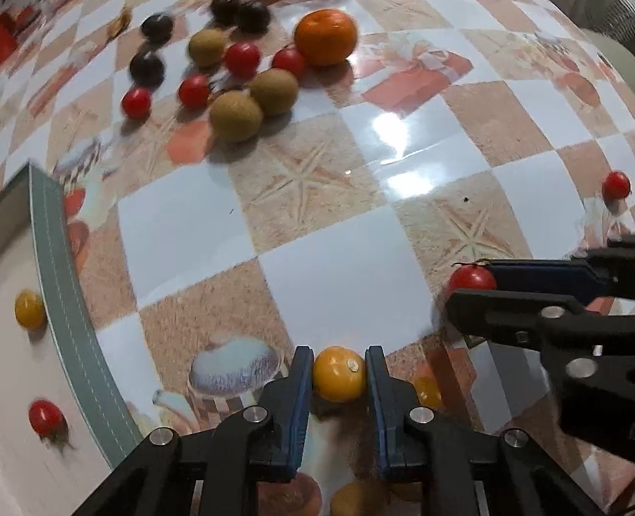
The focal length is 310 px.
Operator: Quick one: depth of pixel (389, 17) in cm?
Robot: Approximately 18.2 cm.
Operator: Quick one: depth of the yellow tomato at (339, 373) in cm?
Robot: Approximately 10.7 cm.
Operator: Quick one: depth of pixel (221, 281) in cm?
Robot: Approximately 13.5 cm.
